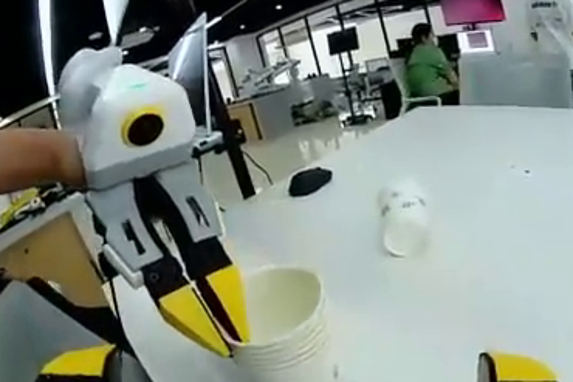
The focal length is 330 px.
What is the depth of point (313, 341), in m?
0.176
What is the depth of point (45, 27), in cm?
243.6
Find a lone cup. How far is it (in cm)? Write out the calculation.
Pixel: (404, 221)
Opposite edges: (381, 220), (428, 217)
Apparent size = sqrt((428 - 381)^2 + (220 - 217)^2) = 47 px
True size ≈ 5.6 cm
Distance from the camera = focal length * true size / apparent size = 330 * 5.6 / 47 = 39.3 cm
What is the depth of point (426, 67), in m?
2.062
